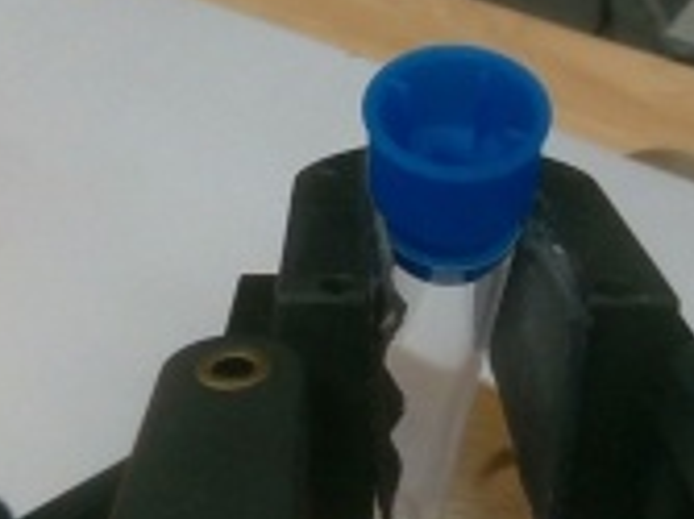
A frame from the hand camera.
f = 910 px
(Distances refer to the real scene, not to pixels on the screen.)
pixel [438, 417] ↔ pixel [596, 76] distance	37 centimetres
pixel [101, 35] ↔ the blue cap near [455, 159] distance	39 centimetres
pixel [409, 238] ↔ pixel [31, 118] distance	35 centimetres
